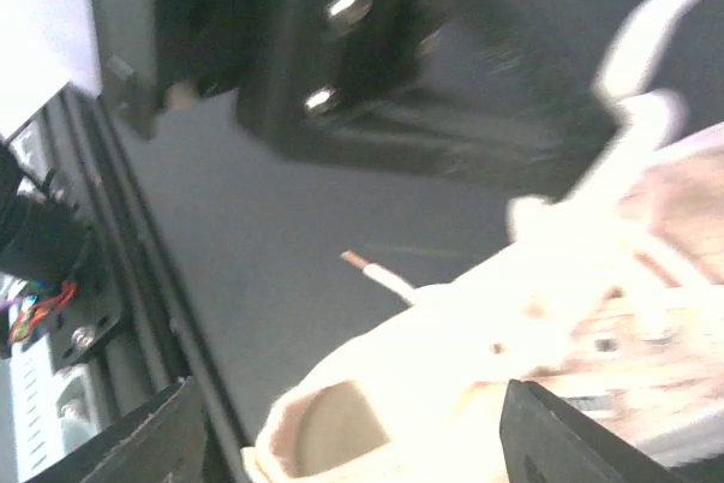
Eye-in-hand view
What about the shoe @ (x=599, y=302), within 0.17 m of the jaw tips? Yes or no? Yes.
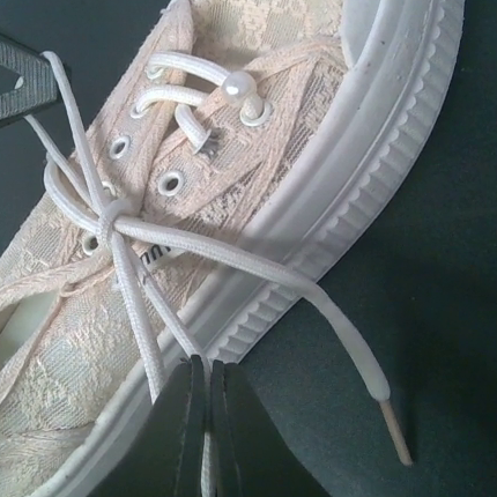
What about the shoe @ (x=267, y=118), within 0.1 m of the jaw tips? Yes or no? Yes.
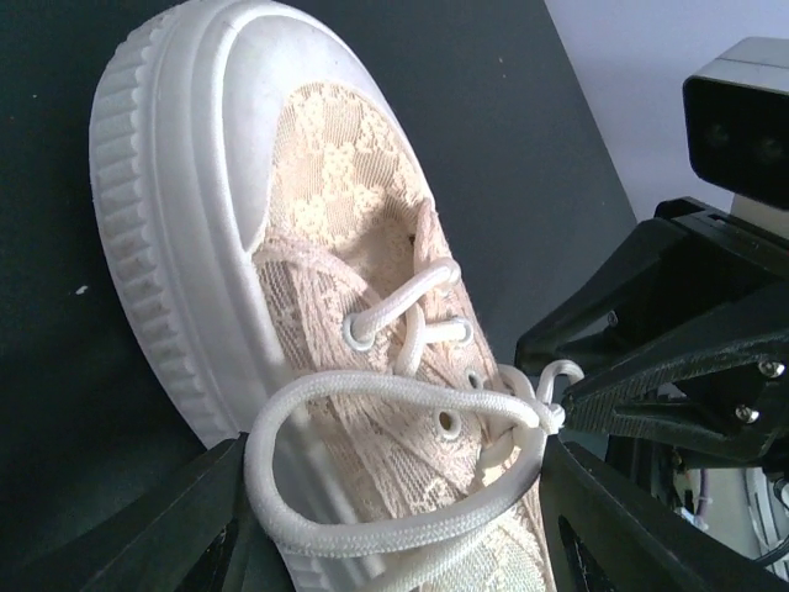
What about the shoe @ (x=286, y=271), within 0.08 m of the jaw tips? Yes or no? Yes.
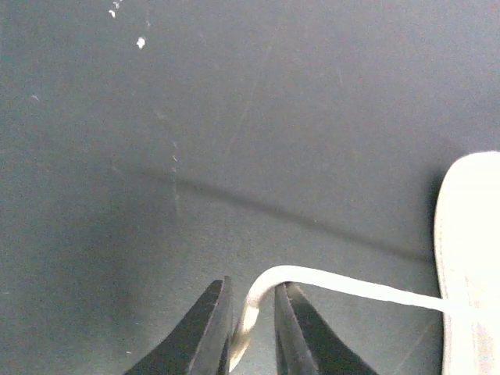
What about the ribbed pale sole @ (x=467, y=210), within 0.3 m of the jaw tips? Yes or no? Yes.
